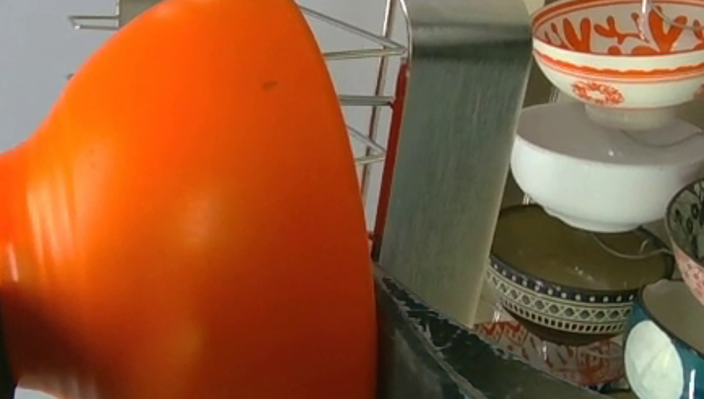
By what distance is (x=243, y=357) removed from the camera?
0.107 metres

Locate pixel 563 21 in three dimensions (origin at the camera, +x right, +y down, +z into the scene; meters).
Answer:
(0.130, -0.112, 0.457)

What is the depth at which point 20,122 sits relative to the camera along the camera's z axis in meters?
0.545

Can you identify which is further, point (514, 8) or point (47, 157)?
point (514, 8)

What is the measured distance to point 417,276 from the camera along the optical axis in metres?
0.153

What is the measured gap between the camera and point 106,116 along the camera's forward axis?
109 millimetres

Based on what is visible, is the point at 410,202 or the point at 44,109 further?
the point at 44,109

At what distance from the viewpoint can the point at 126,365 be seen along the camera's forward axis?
105 mm

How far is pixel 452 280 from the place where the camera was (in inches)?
6.24

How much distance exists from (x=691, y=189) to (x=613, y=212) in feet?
0.135

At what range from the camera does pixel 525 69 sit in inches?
5.80

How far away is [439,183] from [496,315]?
36.2 cm

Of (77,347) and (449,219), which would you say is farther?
(449,219)

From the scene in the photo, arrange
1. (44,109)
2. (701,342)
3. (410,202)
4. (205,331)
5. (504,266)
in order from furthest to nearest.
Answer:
(44,109) > (504,266) > (701,342) > (410,202) > (205,331)

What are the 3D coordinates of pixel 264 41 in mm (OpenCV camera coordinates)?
(-15, -26, 114)

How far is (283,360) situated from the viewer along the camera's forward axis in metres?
0.109

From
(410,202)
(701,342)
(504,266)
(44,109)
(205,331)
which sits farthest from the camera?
(44,109)

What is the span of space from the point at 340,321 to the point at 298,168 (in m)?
0.024

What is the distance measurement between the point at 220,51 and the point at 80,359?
0.054 meters

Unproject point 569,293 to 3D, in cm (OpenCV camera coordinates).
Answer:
(12.1, 5.3, 42.9)

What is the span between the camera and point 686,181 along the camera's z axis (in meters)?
0.405
